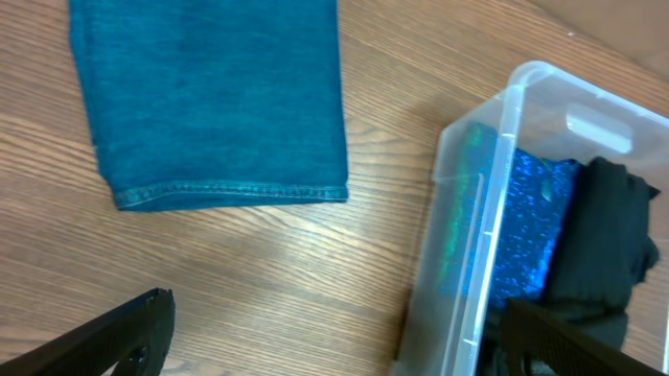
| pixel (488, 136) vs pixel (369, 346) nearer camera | Pixel (488, 136). |
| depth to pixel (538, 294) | 35.9 centimetres. |
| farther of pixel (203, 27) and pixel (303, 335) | Pixel (303, 335). |
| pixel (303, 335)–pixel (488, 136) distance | 26.0 centimetres. |
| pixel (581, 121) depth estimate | 32.8 centimetres. |
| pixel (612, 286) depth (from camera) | 35.5 centimetres. |
